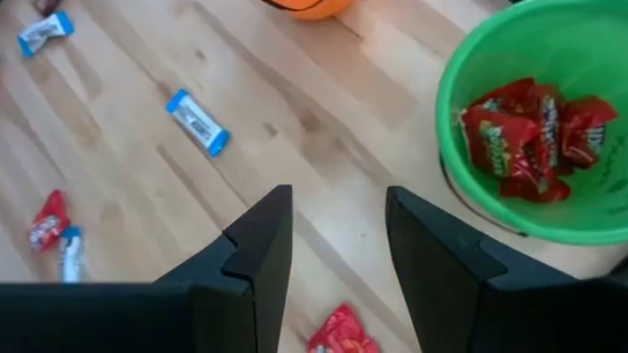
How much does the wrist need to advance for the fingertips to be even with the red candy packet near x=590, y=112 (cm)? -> It's 19.0 centimetres.
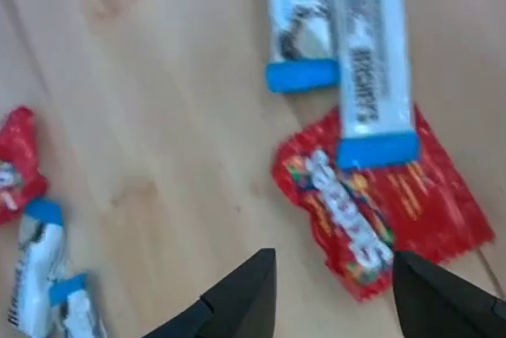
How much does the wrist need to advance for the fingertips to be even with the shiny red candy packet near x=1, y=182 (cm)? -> It's 12.0 centimetres.
